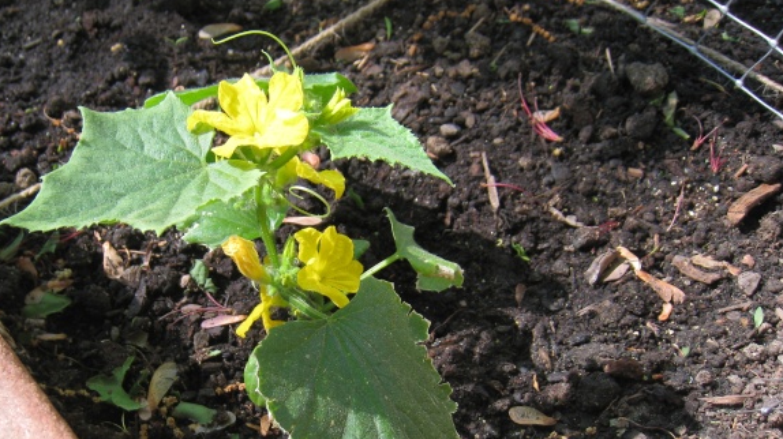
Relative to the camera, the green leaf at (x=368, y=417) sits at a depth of 43 cm.
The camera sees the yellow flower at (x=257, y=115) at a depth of 42 cm.
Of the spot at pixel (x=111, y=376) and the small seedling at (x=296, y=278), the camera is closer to the small seedling at (x=296, y=278).
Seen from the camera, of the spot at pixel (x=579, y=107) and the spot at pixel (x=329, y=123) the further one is the spot at pixel (x=579, y=107).
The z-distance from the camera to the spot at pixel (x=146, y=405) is 51 cm.
